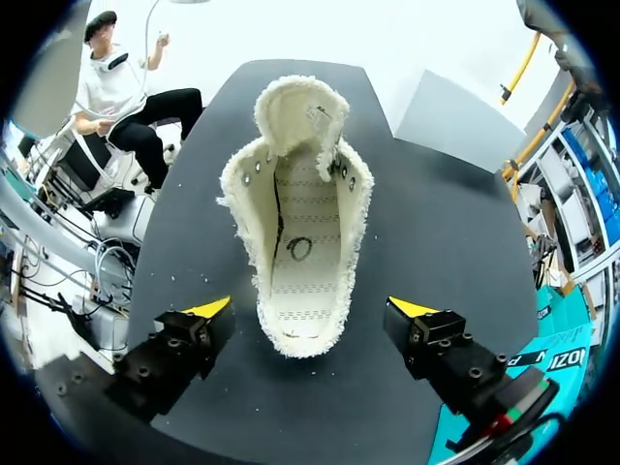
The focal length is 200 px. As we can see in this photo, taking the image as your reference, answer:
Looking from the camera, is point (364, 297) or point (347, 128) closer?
point (364, 297)

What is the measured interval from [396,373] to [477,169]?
409 millimetres

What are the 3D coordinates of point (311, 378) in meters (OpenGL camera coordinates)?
(-0.001, -0.135, -0.151)

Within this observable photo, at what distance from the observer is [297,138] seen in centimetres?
15.8

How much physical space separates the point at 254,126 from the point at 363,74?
0.384m

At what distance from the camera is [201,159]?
247 mm

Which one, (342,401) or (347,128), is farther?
(347,128)

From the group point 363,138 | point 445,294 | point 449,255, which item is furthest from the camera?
point 363,138

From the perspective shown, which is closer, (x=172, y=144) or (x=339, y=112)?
(x=339, y=112)

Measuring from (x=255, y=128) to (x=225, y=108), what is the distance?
106 millimetres

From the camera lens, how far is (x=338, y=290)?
141 mm

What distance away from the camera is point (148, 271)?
17.4cm

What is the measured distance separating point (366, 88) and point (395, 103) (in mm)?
151

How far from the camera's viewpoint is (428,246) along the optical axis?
0.723 ft

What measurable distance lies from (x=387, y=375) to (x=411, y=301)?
0.082 meters

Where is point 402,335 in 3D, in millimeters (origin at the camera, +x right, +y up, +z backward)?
(42, -49, -80)

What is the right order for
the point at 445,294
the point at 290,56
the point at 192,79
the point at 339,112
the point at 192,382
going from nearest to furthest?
the point at 339,112 → the point at 192,382 → the point at 445,294 → the point at 290,56 → the point at 192,79

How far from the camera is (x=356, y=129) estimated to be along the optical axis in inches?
11.78

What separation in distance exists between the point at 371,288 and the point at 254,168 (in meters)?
0.155

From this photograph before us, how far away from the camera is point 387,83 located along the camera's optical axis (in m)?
0.302

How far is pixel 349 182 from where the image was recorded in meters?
0.137

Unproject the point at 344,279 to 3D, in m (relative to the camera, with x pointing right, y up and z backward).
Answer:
(0.023, -0.034, -0.139)

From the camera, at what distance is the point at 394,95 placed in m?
0.280
